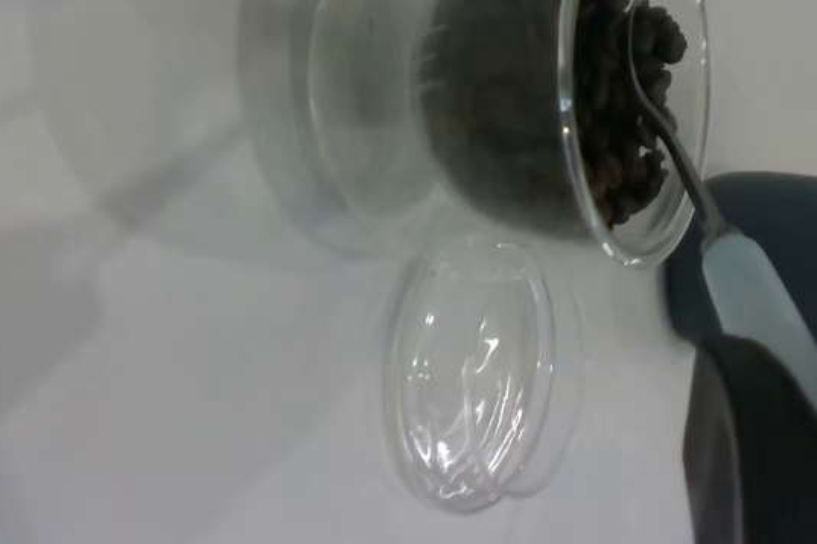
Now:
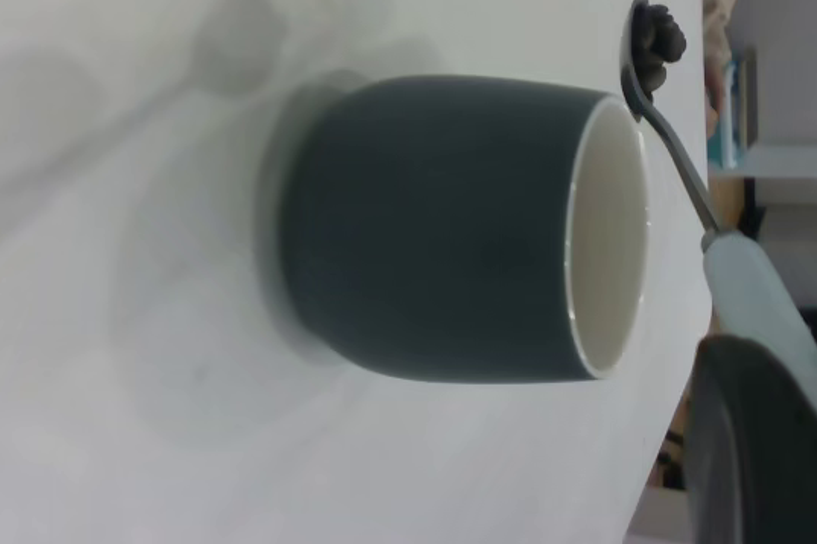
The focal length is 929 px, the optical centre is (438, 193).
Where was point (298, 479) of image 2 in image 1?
[658, 429]
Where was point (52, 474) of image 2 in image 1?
[583, 339]
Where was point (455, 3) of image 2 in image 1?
[752, 163]
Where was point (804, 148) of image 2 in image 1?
out of view
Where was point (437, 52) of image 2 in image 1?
hidden
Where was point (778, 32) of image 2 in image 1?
out of view
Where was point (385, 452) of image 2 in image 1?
hidden
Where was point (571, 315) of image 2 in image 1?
out of view
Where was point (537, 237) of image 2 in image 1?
out of view
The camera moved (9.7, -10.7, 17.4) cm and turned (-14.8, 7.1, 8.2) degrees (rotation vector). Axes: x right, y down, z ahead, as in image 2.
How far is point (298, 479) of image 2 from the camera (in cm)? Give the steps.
In image 1: (658, 429)
Lens distortion: small
With the camera's turn undone = (658, 429) rotated by (14.8, -7.1, -8.2) degrees = (548, 158)
Parallax in y = 158 - 479 = -321 px
Pixels from centre = 158 - 193 = -35 px
Depth = (focal length * move down - pixels from centre * move ahead) / parallax = (929 * (-10.7) - (-35) * 17.4) / (-321) = (-9940.3 - (-609)) / (-321) = -9331.3 / (-321) = 29.1 cm
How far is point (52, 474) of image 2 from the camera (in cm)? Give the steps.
In image 1: (583, 339)
Lens distortion: small
With the camera's turn undone = (583, 339) rotated by (14.8, -7.1, -8.2) degrees = (468, 84)
Parallax in x = 468 - 52 = 416 px
Pixels from centre = 468 - 438 = 30 px
Depth = (focal length * move right - pixels from centre * move ahead) / parallax = (929 * 9.7 - 30 * 17.4) / 416 = (9011.3 - 522) / 416 = 8489.3 / 416 = 20.4 cm
